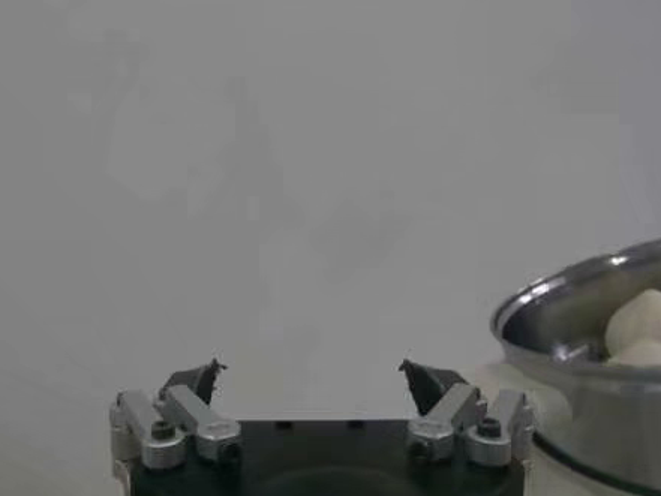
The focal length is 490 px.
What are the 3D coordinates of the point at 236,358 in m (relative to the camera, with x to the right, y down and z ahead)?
(-0.123, 0.143, 0.626)

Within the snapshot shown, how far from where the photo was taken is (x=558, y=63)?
67.3cm

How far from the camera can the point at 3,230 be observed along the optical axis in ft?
1.86

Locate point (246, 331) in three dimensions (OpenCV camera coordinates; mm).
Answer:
(-109, 108, 626)

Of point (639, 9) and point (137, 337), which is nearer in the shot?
point (137, 337)

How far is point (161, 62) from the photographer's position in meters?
0.59

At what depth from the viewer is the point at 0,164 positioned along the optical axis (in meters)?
0.56

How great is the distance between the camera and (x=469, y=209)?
665mm

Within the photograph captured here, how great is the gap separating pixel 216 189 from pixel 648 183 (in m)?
0.58

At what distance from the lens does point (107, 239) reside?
0.59 m

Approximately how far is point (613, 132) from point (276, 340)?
52.5 centimetres

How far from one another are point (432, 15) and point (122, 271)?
0.51 meters

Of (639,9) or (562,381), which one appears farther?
(639,9)

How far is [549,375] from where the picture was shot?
292 millimetres

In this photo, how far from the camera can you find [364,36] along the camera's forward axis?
0.63 metres

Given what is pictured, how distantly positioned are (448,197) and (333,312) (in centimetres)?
21.2

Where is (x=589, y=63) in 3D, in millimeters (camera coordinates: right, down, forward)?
(338, -241, 680)

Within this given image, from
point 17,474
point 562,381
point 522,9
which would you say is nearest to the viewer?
point 562,381

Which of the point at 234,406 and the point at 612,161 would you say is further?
the point at 612,161

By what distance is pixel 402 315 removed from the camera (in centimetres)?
65.9

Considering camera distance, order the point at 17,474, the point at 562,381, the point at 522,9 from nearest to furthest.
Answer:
the point at 562,381
the point at 17,474
the point at 522,9

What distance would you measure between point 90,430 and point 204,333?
19.3 centimetres

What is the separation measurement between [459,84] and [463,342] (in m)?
0.34
